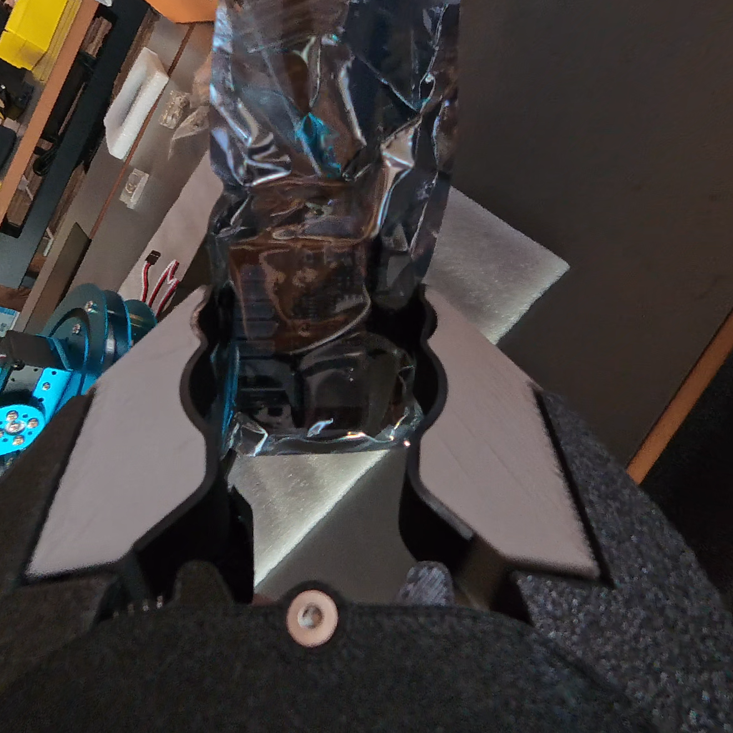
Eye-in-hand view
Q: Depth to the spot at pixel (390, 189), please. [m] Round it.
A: The spot at pixel (390, 189) appears at a camera distance of 0.11 m.
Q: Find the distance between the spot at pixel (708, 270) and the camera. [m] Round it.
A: The depth of the spot at pixel (708, 270) is 0.14 m.
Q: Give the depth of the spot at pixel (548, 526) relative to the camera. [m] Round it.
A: The distance between the lens and the spot at pixel (548, 526) is 0.07 m.
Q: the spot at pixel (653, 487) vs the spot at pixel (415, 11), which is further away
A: Comparing the spot at pixel (653, 487) with the spot at pixel (415, 11), the object at greater depth is the spot at pixel (653, 487).
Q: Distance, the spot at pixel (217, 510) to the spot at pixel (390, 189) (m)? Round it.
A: The 3D distance between the spot at pixel (217, 510) and the spot at pixel (390, 189) comes to 0.09 m.
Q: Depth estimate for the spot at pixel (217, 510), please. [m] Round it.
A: The spot at pixel (217, 510) sits 0.07 m from the camera.
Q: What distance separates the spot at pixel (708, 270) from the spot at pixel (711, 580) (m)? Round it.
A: The Euclidean distance from the spot at pixel (708, 270) to the spot at pixel (711, 580) measures 0.08 m.
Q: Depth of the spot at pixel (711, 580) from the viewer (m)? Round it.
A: In camera coordinates, the spot at pixel (711, 580) has a depth of 0.13 m.
